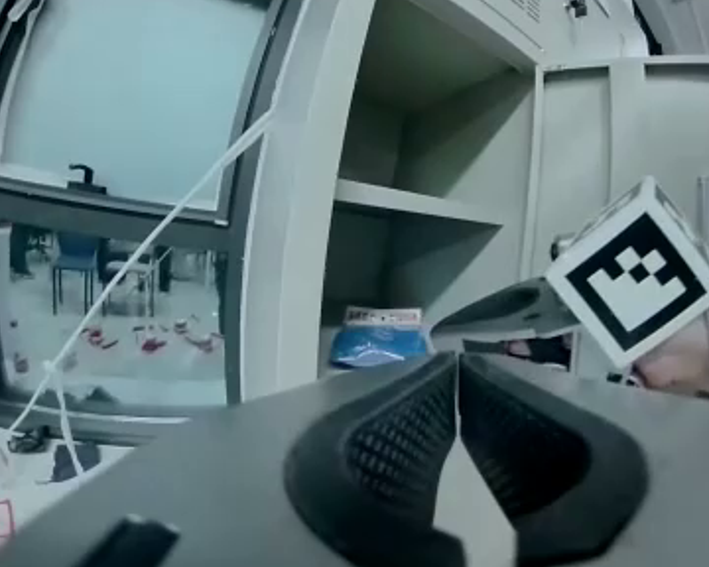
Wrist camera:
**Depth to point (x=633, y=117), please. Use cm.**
Approx. 19.8 centimeters.

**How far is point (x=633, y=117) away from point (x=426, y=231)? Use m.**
Approx. 0.403 meters.

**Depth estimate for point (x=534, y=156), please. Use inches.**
Approx. 11.6 inches.

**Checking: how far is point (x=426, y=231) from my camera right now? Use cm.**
Approx. 55.5 centimeters.

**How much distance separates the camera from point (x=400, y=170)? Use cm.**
Approx. 64.6 centimeters.

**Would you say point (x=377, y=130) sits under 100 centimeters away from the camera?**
Yes.

